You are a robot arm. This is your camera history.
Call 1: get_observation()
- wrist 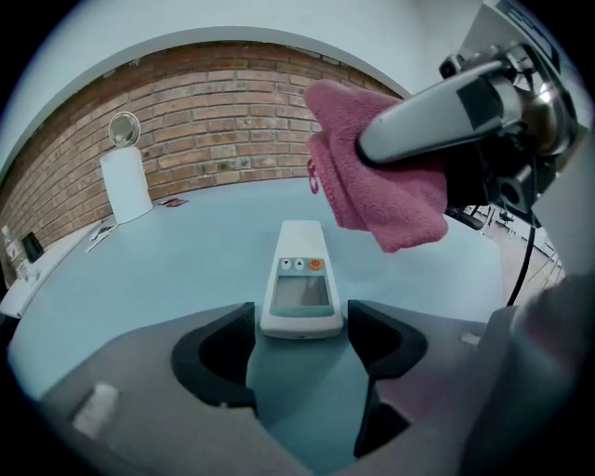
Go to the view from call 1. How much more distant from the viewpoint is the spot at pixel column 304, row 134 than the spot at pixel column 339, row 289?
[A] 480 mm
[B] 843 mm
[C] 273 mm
A
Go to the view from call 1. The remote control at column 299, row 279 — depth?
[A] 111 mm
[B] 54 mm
A
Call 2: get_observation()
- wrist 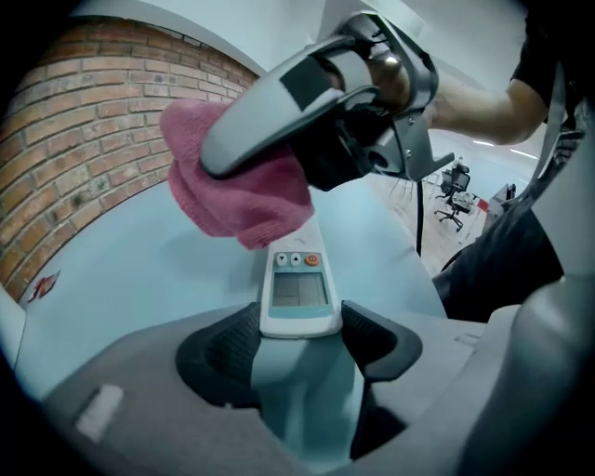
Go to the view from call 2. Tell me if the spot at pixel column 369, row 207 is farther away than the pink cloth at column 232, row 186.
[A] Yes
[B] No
A
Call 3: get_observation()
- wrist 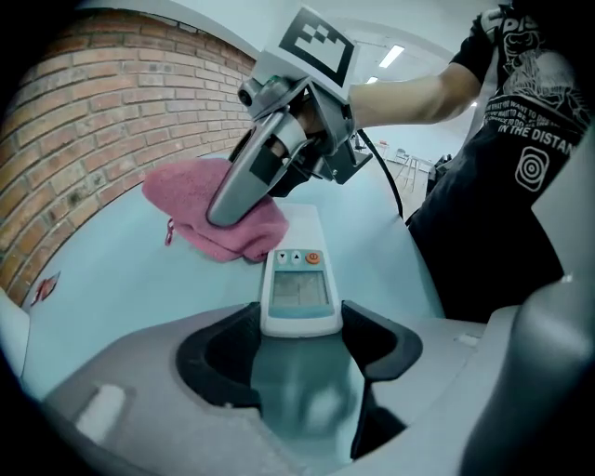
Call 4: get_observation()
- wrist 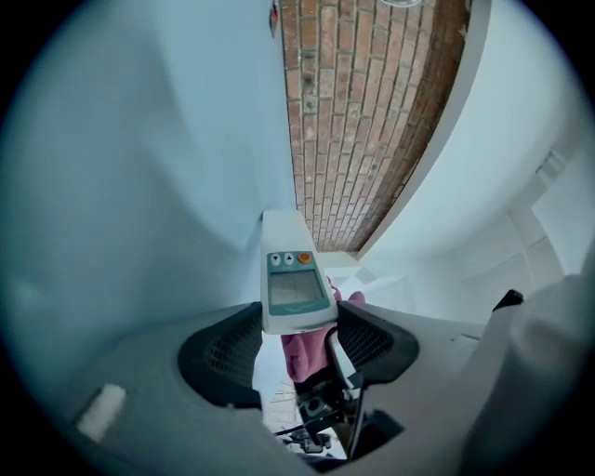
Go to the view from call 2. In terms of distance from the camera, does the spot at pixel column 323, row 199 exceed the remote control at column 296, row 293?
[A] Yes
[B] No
A
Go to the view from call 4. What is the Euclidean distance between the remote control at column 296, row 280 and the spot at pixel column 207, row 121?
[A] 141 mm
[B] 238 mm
A
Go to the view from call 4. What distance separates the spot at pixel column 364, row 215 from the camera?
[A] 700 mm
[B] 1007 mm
B
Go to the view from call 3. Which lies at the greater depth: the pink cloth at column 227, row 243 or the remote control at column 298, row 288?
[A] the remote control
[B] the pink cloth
B
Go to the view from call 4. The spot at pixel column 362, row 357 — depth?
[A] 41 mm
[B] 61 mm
B
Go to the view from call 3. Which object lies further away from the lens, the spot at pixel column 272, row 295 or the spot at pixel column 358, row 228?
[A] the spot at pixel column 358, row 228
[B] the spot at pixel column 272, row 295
A
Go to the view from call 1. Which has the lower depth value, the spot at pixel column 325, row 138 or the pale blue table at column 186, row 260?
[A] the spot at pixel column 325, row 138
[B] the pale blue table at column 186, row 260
A
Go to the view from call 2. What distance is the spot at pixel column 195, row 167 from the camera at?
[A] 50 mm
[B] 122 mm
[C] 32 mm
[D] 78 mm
D
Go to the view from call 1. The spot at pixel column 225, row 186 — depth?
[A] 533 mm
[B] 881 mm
A
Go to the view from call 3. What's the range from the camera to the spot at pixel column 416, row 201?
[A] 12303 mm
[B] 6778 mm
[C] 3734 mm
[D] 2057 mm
D
